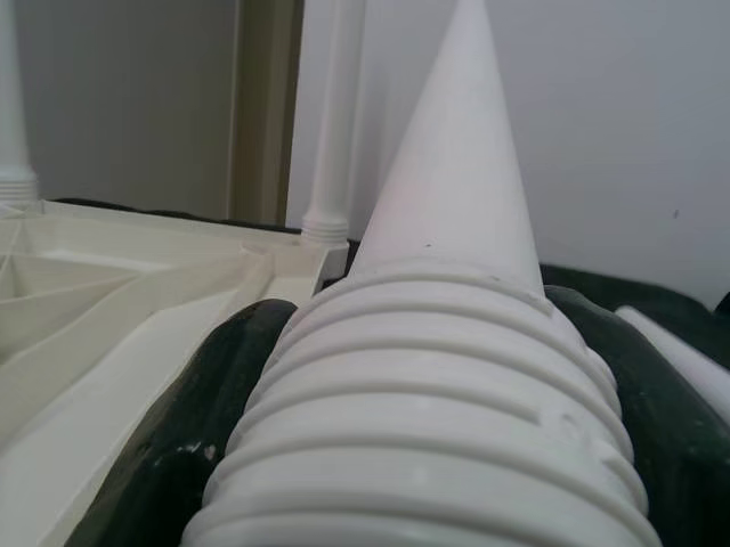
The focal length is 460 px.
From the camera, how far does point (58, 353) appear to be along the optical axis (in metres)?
0.242

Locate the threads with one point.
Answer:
(434, 423)

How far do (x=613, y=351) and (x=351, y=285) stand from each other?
4.1 cm

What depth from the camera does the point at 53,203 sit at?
1.567ft

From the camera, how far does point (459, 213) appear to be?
72 mm

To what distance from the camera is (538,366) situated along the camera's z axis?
59 millimetres

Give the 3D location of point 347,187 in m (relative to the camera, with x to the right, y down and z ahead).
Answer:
(-0.019, -0.081, 0.469)

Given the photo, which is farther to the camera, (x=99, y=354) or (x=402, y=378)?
(x=99, y=354)

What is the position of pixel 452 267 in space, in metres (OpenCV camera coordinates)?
(0.012, 0.000, 0.063)

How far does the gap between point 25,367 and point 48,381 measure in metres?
0.012

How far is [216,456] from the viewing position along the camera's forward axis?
61 mm

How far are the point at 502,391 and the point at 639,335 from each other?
0.030m

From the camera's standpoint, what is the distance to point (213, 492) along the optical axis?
0.194 feet

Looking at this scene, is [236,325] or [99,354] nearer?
[236,325]

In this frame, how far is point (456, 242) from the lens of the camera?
0.226 feet

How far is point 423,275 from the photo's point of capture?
63mm

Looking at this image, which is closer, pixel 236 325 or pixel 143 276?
pixel 236 325

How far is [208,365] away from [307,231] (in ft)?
1.336
